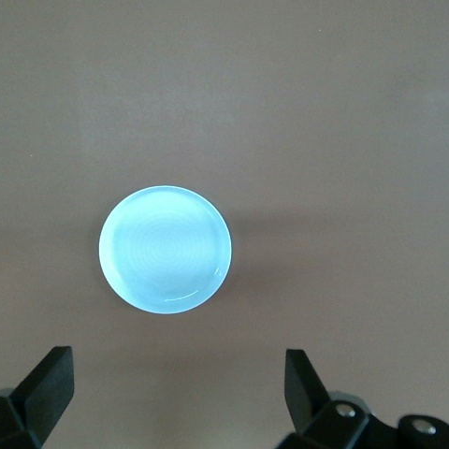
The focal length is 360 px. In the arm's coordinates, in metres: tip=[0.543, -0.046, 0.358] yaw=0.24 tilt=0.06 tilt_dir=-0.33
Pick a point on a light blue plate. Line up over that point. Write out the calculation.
Light blue plate: at (165, 238)
Going straight down, the gripper lands at: (184, 231)
Offset right in the picture ≈ -0.027 m
Offset up in the picture ≈ -0.011 m
Picture right, in the arm's axes = (cos(yaw), sin(yaw)) = (cos(0.24), sin(0.24)) = (0.971, 0.238)
Picture up, in the arm's axes = (-sin(yaw), cos(yaw)) = (-0.238, 0.971)
Move = offset right × picture right + offset up × picture up = -0.027 × (0.971, 0.238) + (-0.011) × (-0.238, 0.971) = (-0.024, -0.017) m
Target = tip + move = (0.543, -0.046) + (-0.024, -0.017) = (0.519, -0.063) m
Distance to move = √((-0.024)² + (-0.017)²) = 0.029 m
Lined up before moving (within 0.02 m)? 0.029 ≥ 0.02, so no
